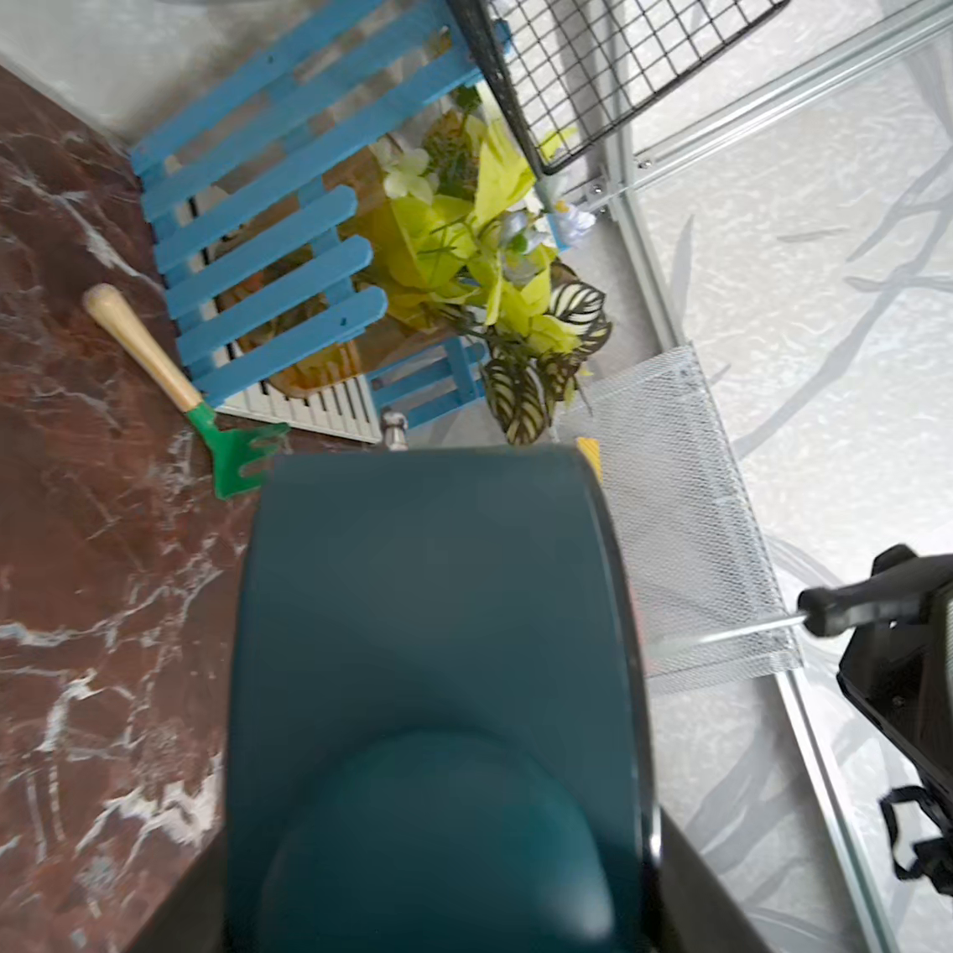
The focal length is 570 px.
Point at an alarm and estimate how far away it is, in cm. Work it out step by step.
Pixel: (429, 661)
Endpoints: (228, 726), (648, 726)
Size in the image = 648 - 228 = 420 px
Real size ≈ 5.2 cm
Depth = focal length · real size / size in the image = 570 · 5.2 / 420 = 7.1 cm
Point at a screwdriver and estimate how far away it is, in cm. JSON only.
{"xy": [899, 593], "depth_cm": 24.3}
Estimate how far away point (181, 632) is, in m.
0.355
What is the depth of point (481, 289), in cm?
45.0
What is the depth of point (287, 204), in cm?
42.2
